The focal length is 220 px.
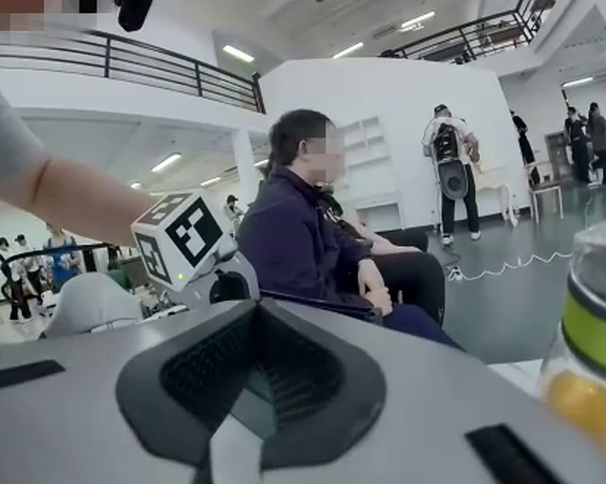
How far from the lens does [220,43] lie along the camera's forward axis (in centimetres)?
381.4

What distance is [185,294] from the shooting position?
0.743 ft

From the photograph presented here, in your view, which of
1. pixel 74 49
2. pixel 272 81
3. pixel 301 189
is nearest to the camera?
pixel 301 189

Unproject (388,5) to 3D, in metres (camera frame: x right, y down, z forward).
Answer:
(2.934, -6.606, 4.134)

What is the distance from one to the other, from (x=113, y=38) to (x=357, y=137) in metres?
3.879

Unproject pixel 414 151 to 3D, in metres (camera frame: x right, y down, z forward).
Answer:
(1.668, -1.230, 2.954)

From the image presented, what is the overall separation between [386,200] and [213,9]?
200.96 inches

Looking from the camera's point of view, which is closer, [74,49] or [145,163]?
[74,49]

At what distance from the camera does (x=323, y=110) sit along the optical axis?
332.0cm

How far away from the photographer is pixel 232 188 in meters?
7.409

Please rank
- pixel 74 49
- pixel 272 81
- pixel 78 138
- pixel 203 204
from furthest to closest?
pixel 272 81
pixel 78 138
pixel 74 49
pixel 203 204

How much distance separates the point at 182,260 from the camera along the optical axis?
191mm

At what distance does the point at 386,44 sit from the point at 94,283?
9.286 m

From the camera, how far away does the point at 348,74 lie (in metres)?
2.944

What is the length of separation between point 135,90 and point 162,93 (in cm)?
37.7

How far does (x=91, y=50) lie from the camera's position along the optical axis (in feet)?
4.282

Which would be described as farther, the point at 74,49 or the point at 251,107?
the point at 251,107

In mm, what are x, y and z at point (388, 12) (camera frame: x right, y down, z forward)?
(3014, -6639, 4425)

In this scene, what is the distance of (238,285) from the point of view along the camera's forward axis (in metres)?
0.288

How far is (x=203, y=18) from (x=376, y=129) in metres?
3.986

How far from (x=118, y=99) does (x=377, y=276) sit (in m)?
2.997

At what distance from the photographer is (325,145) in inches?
27.47

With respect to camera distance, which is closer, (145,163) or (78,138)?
(78,138)
